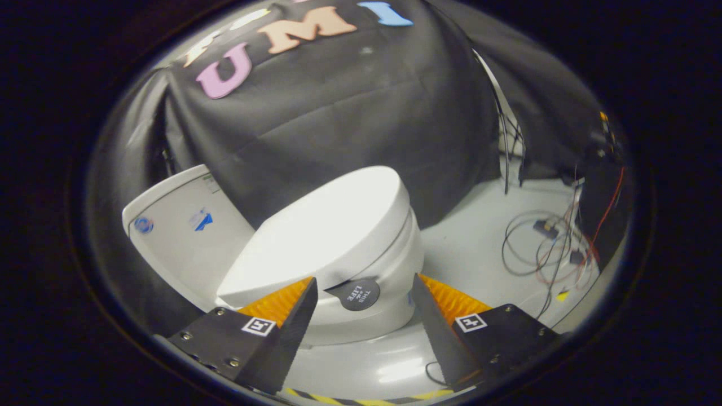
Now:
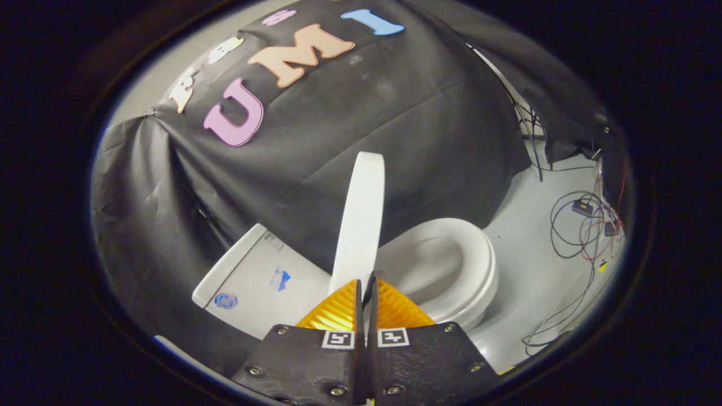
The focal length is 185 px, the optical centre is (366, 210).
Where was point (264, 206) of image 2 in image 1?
[220, 156]
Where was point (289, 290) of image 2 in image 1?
[206, 233]
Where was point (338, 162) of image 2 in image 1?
[296, 123]
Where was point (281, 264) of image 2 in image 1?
[208, 205]
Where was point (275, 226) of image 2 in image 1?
[223, 176]
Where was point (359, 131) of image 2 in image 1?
[325, 99]
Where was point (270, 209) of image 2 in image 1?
[225, 160]
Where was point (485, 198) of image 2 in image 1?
[436, 192]
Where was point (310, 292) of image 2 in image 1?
[225, 241]
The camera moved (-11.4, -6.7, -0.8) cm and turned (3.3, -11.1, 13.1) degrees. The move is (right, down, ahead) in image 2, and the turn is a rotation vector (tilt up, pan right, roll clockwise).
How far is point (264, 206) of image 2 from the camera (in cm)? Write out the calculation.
Match in image 1: (220, 156)
Lens distortion: too large to triangulate
Depth by eye ≈ 74.6 cm
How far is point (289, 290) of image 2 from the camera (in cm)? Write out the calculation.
Match in image 1: (206, 233)
Lens distortion: too large to triangulate
Depth by eye ≈ 40.1 cm
